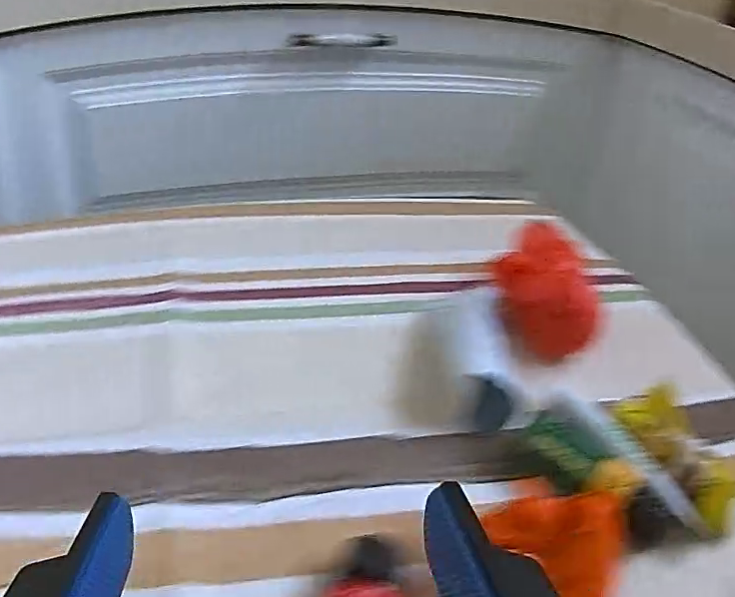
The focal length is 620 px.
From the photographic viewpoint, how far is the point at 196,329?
0.303 m

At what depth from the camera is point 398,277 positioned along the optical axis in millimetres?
368

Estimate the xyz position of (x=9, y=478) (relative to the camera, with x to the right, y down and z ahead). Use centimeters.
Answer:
(-14.1, 7.1, 20.6)

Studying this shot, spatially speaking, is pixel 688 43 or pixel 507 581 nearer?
pixel 507 581

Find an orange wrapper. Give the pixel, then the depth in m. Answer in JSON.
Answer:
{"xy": [564, 540], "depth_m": 0.172}

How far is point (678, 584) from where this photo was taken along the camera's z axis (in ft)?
0.637

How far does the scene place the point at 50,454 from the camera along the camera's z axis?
0.220 m

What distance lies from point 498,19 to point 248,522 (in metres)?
0.715

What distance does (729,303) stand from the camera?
0.674m

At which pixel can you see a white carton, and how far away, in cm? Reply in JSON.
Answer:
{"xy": [459, 360], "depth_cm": 26.2}

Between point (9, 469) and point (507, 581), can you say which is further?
point (9, 469)

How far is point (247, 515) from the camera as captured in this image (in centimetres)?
20.8

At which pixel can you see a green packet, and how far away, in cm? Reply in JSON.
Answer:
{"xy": [569, 445], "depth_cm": 22.5}

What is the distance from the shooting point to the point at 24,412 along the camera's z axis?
23.8 centimetres

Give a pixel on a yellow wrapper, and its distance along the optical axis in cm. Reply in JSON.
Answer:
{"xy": [684, 460], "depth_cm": 22.6}

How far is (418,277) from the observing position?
36.9 centimetres

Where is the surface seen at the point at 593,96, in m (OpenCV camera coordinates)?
(0.340, -0.299, 0.830)

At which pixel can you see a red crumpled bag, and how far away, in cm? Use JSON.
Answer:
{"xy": [549, 296], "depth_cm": 29.2}

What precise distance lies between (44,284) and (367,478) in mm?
232

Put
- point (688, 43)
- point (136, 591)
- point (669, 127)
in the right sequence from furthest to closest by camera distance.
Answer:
point (669, 127)
point (688, 43)
point (136, 591)

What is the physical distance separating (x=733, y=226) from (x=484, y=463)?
23.61 inches

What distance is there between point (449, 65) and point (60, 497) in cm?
69.7
